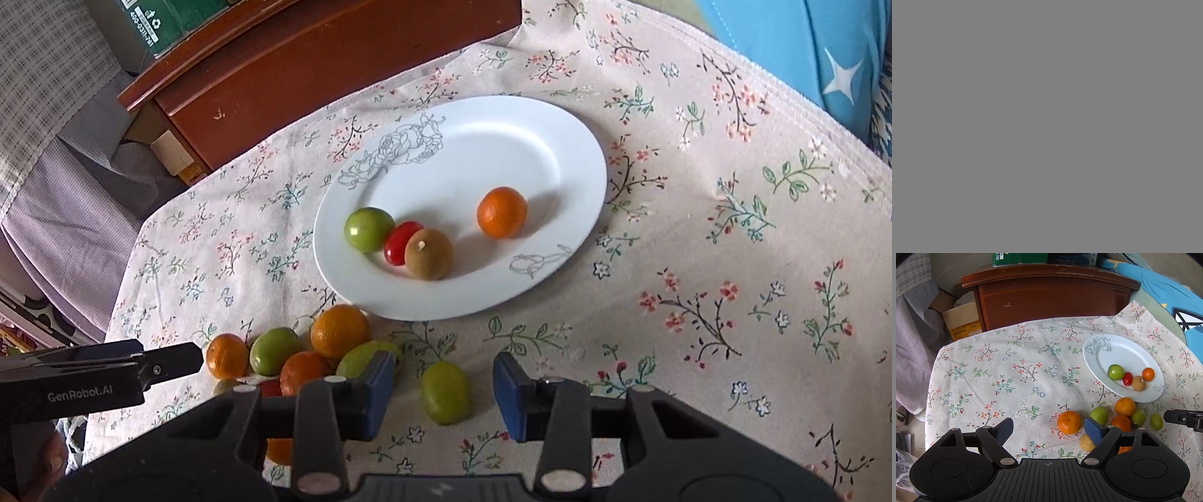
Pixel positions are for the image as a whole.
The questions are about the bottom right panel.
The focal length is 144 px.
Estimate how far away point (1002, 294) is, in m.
0.260
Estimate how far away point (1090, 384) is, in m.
0.249
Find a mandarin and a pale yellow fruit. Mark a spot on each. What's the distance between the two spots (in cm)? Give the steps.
Mandarin: pixel (1069, 422), depth ≈ 17.9 cm
Pale yellow fruit: pixel (1085, 442), depth ≈ 16.3 cm
Difference across the image ≈ 3.0 cm
Depth difference = 17.9 - 16.3 = 1.6 cm
Distance = √(difference across the image² + depth difference²) = √(3.0² + 1.6²) = 3.4 cm
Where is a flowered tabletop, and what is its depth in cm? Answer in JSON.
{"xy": [1011, 375], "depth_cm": 24.7}
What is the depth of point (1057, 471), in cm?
5.5
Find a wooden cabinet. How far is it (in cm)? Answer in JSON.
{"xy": [1053, 297], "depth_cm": 30.5}
